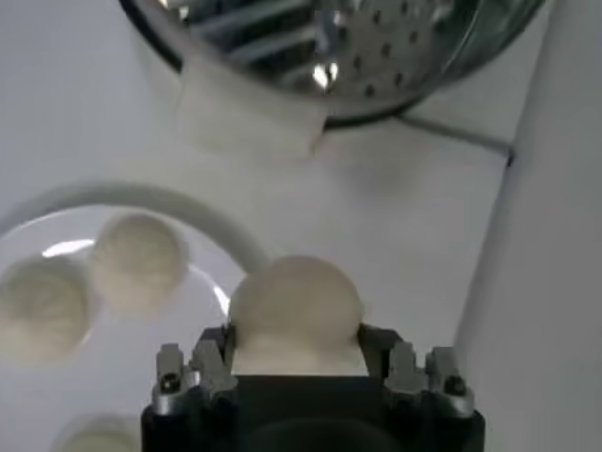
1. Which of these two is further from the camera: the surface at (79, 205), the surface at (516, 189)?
the surface at (516, 189)
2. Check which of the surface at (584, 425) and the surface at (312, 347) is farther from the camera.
the surface at (584, 425)
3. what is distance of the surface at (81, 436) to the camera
39.6 centimetres
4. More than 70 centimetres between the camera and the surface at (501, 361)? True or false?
false
